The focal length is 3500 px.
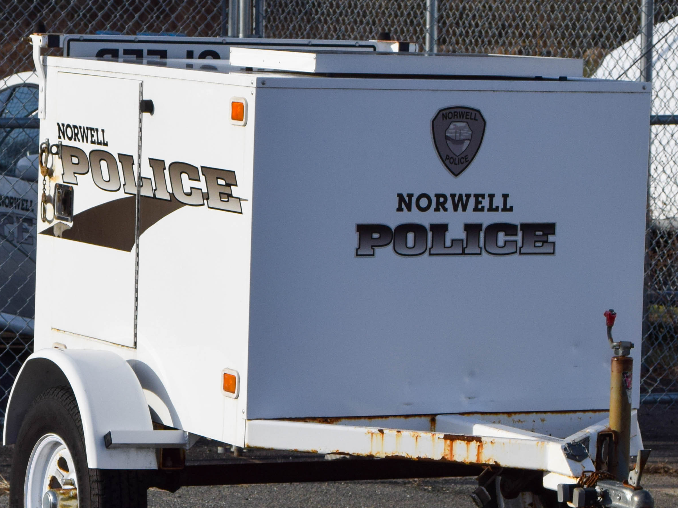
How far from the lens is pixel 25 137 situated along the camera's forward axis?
66.9ft

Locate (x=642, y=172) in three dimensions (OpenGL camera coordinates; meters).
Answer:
(0.92, 0.25, -10.66)

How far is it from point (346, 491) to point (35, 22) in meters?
29.7

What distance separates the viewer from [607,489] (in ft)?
30.6

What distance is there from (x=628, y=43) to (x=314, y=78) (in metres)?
16.8

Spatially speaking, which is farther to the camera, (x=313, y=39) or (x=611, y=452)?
(x=313, y=39)

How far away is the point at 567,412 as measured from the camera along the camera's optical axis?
34.9 feet

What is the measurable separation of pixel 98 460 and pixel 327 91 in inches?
52.8

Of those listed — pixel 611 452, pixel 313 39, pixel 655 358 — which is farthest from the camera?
pixel 655 358

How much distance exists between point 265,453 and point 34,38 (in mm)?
6080

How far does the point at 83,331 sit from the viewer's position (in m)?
11.6

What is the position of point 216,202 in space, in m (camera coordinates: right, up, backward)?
(-0.35, 0.15, -10.13)

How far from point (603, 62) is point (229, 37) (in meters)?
11.1

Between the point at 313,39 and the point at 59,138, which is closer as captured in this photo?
the point at 59,138

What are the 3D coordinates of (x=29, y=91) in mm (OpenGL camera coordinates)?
(-1827, 956, -20665)

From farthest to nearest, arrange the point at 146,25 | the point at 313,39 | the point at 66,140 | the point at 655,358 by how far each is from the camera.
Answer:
1. the point at 146,25
2. the point at 655,358
3. the point at 313,39
4. the point at 66,140

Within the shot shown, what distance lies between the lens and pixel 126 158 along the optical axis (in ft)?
36.0

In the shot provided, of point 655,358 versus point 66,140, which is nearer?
point 66,140

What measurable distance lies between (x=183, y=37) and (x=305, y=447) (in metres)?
3.31

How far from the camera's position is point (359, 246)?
10156 mm

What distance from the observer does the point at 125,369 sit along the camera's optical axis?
10.9 metres

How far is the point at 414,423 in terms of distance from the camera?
10.3 m

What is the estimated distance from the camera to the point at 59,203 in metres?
11.8
